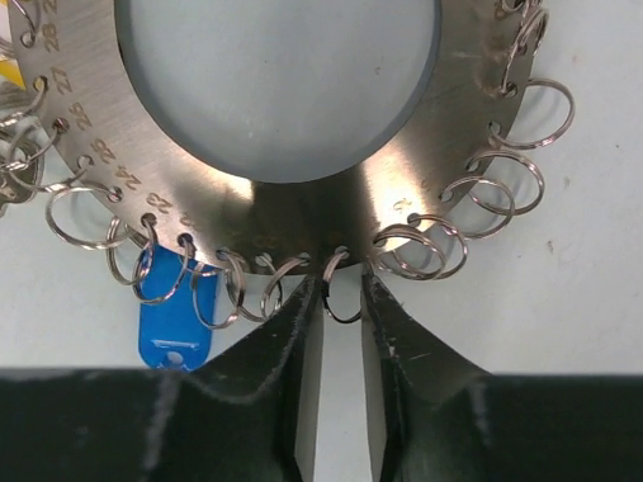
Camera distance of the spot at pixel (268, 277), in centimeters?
15.7 centimeters from the camera.

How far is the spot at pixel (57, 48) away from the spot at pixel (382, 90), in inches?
Looks like 3.6 inches.

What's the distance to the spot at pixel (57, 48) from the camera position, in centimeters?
That's 13.7 centimeters.

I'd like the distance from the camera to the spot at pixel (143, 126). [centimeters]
Roughly 14.1 centimeters from the viewpoint.

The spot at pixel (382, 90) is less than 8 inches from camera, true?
yes

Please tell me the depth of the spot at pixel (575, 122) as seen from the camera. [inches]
Around 5.7 inches.

